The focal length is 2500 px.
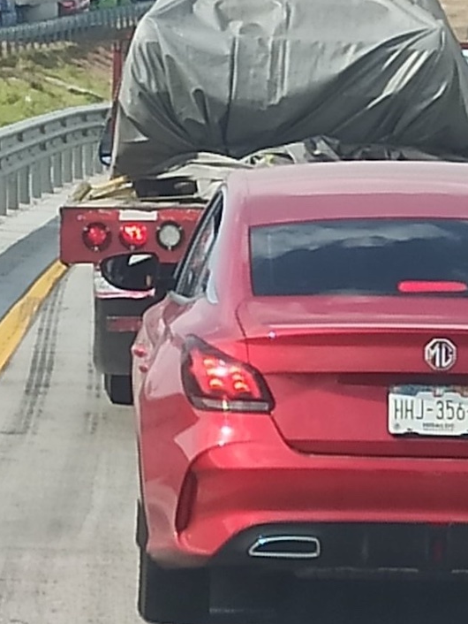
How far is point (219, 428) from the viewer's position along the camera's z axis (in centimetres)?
799

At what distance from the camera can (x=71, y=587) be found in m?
9.03

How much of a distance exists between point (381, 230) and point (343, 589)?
4.72 feet

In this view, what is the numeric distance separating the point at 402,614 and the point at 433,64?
7206 millimetres

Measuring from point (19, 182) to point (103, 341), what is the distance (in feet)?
55.6

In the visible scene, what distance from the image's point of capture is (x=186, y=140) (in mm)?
15391

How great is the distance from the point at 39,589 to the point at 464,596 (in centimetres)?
153

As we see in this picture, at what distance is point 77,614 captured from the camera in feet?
28.2

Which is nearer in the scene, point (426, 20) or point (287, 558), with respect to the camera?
point (287, 558)

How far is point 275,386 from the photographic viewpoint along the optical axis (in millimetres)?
7924

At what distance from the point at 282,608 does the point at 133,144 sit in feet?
22.7

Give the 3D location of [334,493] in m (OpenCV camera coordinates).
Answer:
(0.31, 0.56, 7.86)

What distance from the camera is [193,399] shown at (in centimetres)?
809

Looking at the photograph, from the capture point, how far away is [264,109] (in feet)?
50.5

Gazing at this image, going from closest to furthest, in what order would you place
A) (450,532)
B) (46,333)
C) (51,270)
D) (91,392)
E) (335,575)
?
(450,532), (335,575), (91,392), (46,333), (51,270)

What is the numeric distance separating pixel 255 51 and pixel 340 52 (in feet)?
1.72

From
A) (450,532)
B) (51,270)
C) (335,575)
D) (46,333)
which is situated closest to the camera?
(450,532)

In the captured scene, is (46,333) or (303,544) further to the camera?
(46,333)

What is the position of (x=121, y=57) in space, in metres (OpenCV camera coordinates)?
(-0.84, -1.90, 18.61)

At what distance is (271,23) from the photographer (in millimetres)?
15740

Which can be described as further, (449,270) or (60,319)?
(60,319)

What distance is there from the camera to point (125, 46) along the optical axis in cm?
1796

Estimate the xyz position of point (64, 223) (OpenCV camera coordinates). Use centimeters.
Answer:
(-92, -48, 1349)
